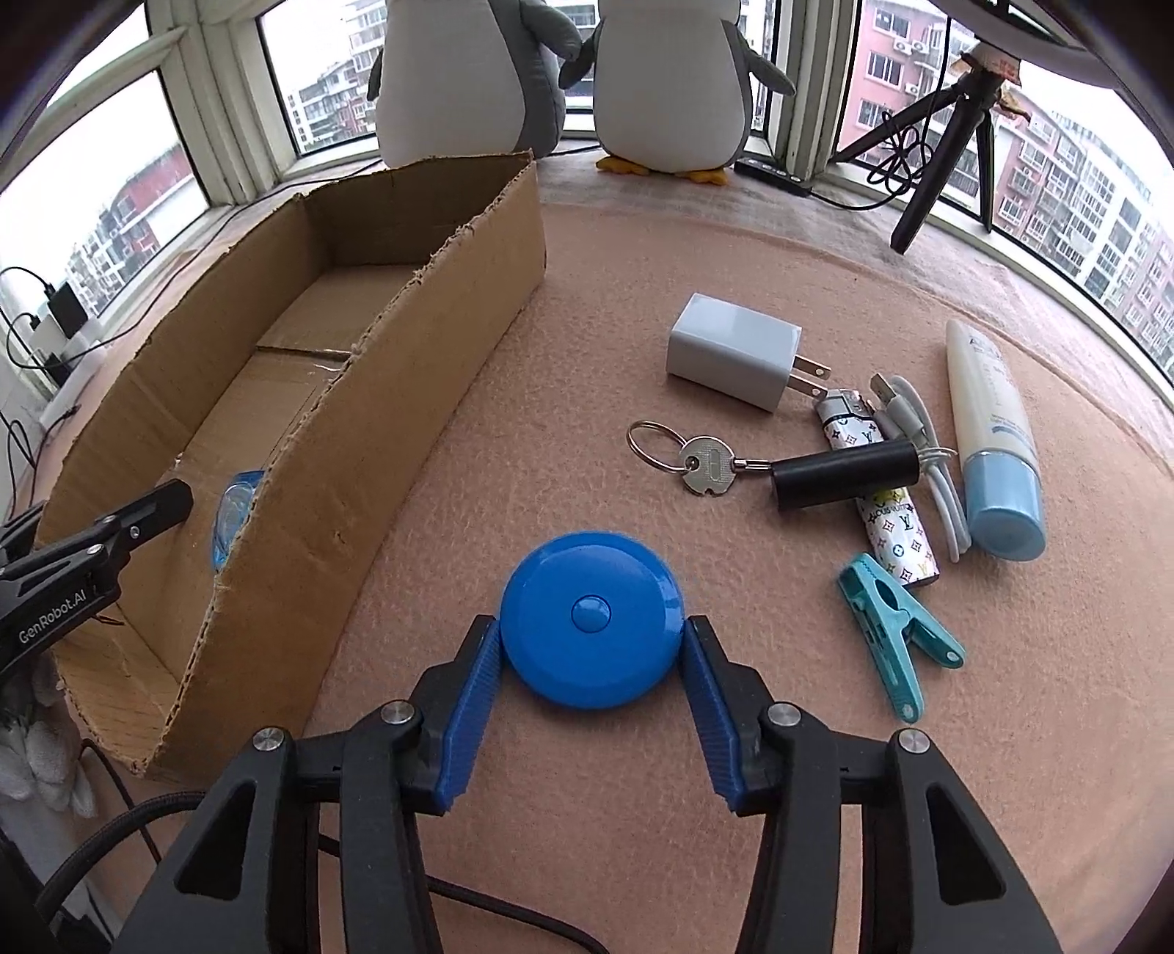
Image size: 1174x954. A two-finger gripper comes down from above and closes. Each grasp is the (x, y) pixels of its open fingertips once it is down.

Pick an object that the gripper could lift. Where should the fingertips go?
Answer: [[665, 324], [809, 379]]

